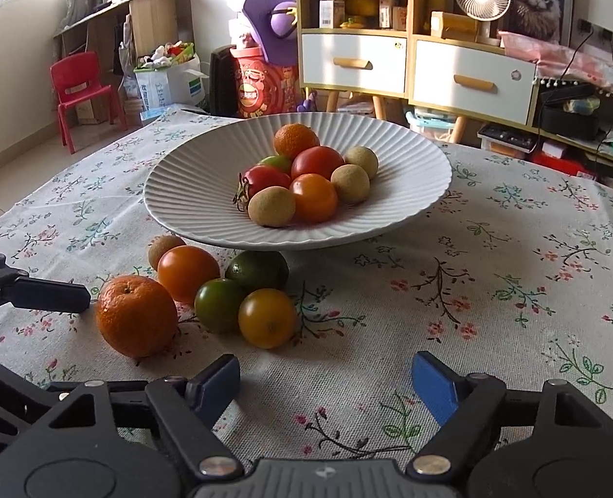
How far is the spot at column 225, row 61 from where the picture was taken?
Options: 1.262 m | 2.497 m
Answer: 1.262 m
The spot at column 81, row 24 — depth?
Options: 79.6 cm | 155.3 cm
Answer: 155.3 cm
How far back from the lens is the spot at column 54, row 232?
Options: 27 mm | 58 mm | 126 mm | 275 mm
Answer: 275 mm
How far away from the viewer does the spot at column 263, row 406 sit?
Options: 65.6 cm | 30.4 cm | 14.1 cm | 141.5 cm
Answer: 14.1 cm
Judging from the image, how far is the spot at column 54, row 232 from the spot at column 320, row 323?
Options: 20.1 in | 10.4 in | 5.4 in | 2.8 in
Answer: 10.4 in
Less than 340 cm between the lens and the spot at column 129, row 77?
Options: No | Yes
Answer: Yes
